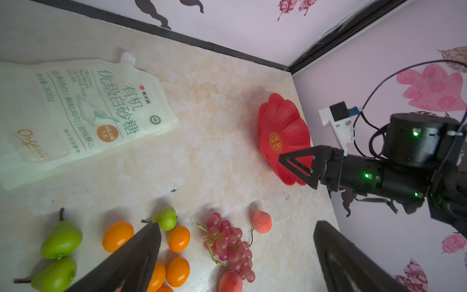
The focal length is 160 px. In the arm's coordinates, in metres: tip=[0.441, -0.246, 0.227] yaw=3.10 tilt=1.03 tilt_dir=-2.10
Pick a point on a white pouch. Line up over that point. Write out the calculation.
White pouch: pixel (76, 107)
Spot straight below the gripper: (148, 220)
Offset right in the image ≈ -0.118 m
Offset up in the image ≈ 0.133 m
Image right, in the arm's axes = (cos(yaw), sin(yaw)) = (cos(3.10), sin(3.10)) = (-0.999, 0.042)
Image up, in the arm's axes = (-sin(yaw), cos(yaw)) = (-0.042, -0.999)
Move = offset right × image right + offset up × image up = -0.118 × (-0.999, 0.042) + 0.133 × (-0.042, -0.999) = (0.112, -0.138) m
Target = tip + move = (0.441, -0.246) + (0.112, -0.138) = (0.553, -0.384) m
Length of the move = √(0.112² + (-0.138)²) = 0.178 m
Lined up before moving (within 0.02 m)? 0.178 ≥ 0.02, so no
